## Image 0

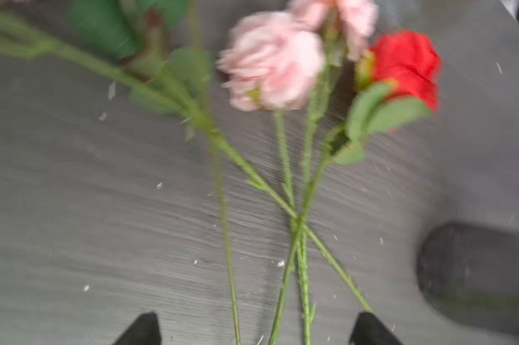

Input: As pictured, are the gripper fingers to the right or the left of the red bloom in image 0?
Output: left
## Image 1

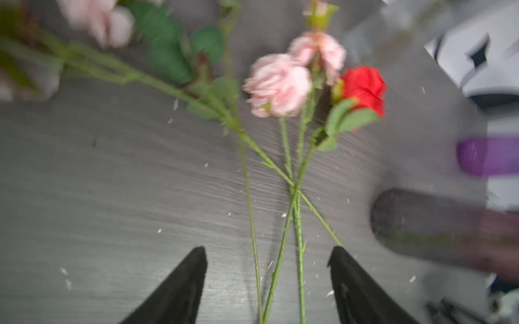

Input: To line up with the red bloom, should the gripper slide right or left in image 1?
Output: right
